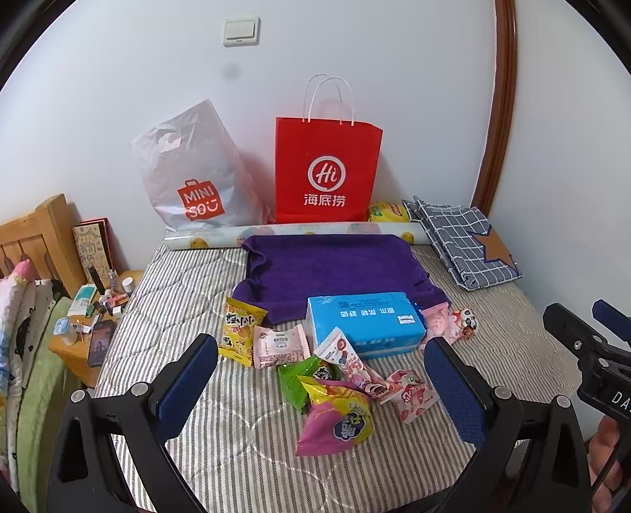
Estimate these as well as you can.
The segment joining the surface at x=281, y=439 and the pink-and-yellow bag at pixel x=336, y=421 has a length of 84 mm.
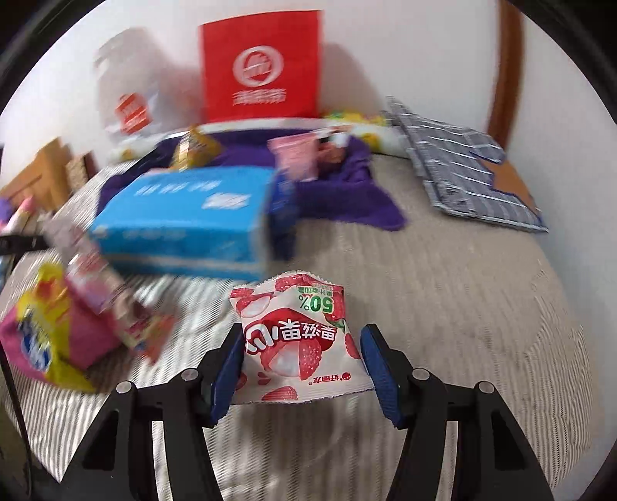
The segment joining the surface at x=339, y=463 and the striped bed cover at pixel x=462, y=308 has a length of 147 mm.
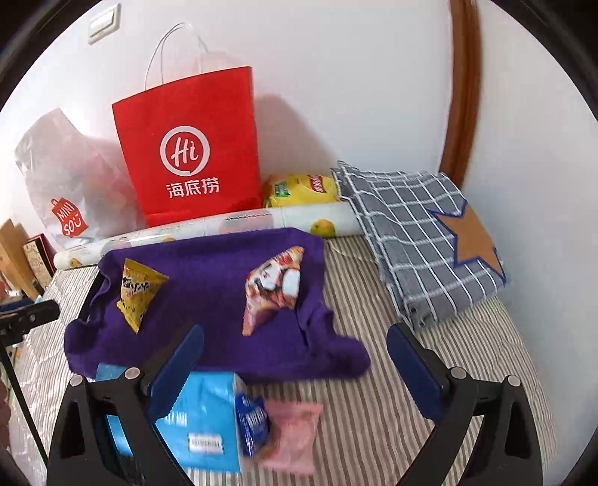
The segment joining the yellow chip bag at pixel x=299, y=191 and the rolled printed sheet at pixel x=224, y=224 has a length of 153 mm.
